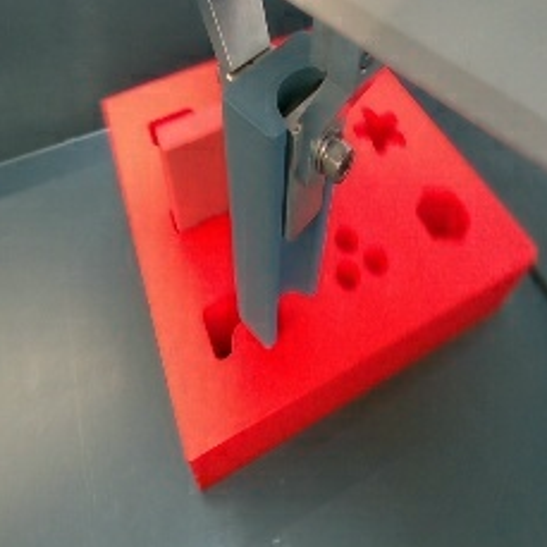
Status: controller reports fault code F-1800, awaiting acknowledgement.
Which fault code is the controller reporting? The controller is reporting fault code F-1800.
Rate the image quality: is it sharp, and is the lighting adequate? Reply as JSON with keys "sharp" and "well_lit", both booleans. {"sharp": false, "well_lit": true}
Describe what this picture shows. A gripper with blue-grey fingers is positioned over a red block with variously shaped cutouts, sitting on a dark grey surface.
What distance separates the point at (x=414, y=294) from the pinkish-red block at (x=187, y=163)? 14.2 cm
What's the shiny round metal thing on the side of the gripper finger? It looks like a metal bolt or nut fastener.
